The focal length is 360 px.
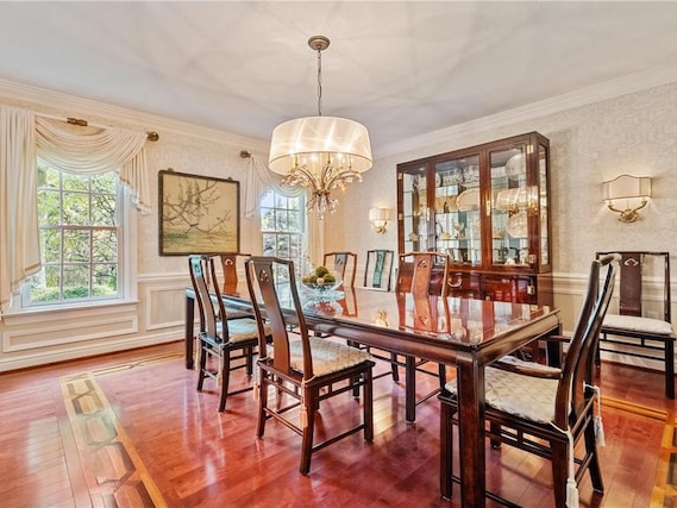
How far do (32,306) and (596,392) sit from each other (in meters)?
4.39

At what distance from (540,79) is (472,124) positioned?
103cm

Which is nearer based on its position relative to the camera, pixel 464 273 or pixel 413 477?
pixel 413 477

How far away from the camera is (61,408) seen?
2.48 meters

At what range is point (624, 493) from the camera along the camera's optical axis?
1.56 metres

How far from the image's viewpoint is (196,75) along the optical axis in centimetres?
299

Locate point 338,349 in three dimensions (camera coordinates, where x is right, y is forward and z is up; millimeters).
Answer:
(1, 2100, -558)

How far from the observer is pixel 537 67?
2872 millimetres

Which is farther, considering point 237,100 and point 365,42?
point 237,100

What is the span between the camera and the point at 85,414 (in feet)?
7.80

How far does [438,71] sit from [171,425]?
3.23 m

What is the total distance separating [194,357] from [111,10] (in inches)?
109

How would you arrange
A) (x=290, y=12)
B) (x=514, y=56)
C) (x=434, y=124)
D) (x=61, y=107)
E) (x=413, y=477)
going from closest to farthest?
(x=413, y=477) → (x=290, y=12) → (x=514, y=56) → (x=61, y=107) → (x=434, y=124)

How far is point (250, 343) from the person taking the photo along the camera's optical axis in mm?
2611

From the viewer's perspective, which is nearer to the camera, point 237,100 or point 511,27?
point 511,27

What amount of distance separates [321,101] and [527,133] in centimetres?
197

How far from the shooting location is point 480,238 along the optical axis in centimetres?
373

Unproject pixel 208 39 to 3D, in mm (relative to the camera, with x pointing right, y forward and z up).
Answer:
(-892, 2473, 1477)

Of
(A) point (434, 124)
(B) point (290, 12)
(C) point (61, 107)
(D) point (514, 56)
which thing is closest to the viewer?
(B) point (290, 12)

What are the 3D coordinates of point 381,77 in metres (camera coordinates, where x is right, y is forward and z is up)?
(0.36, 3.02, 1.49)

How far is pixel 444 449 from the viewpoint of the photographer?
152cm

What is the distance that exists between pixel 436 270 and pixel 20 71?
13.8 ft

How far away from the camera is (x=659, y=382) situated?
278 centimetres
